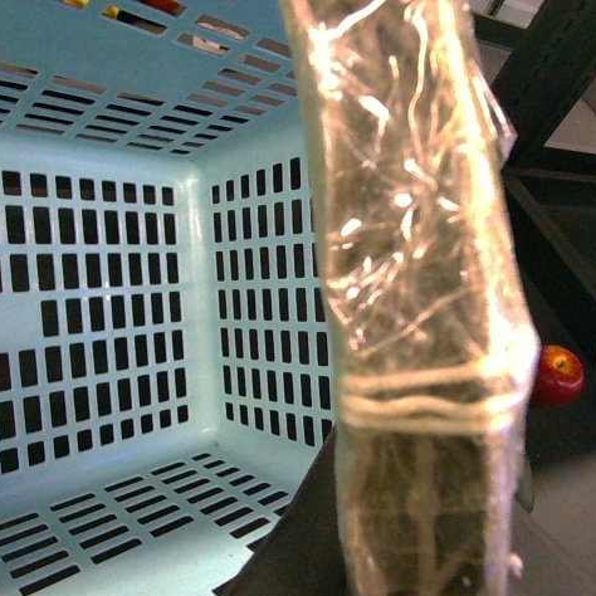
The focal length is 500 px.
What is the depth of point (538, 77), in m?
0.835
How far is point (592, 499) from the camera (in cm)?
61.8
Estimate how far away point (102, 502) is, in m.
0.264
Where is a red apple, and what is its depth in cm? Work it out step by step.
Position in the image: (560, 370)
Opposite edges: (553, 406), (566, 348)
Apparent size = √((566 − 553)² + (406 − 348)²) = 59 px
True size ≈ 7.9 cm
Distance = focal length × true size ÷ apparent size = 500 × 7.9 ÷ 59 = 66.9 cm
